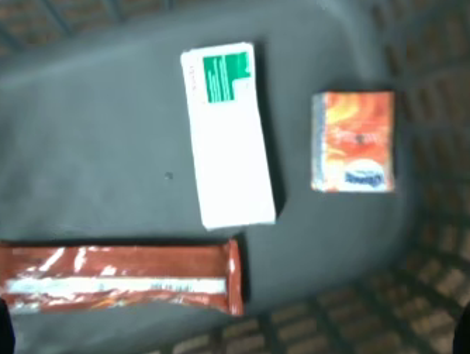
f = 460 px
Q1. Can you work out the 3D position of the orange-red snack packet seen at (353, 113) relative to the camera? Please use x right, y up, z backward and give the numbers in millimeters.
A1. (88, 35, -323)

